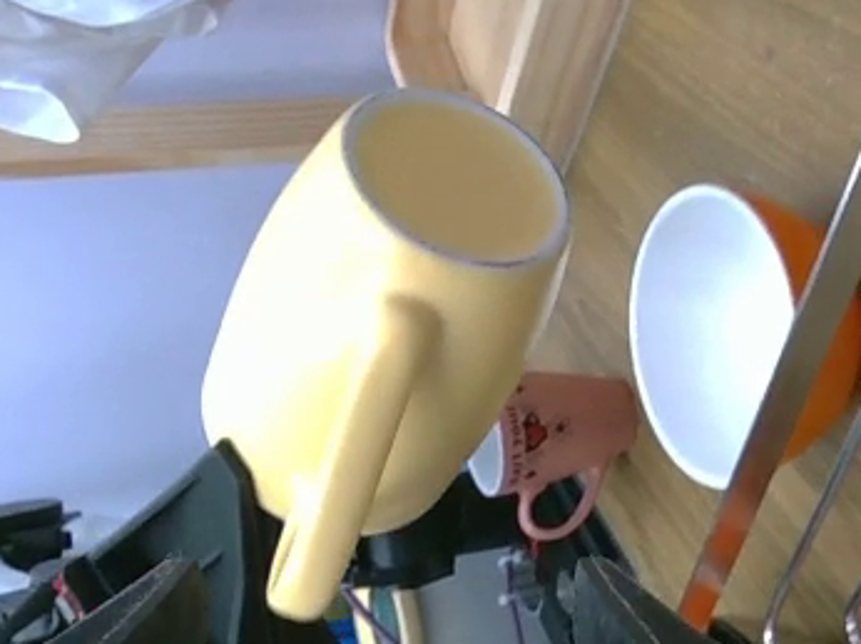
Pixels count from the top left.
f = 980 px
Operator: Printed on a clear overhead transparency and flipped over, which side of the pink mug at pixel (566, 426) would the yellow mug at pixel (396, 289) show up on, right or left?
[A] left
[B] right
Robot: [B] right
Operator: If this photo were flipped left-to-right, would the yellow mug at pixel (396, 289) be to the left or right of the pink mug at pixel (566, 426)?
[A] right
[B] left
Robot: [A] right
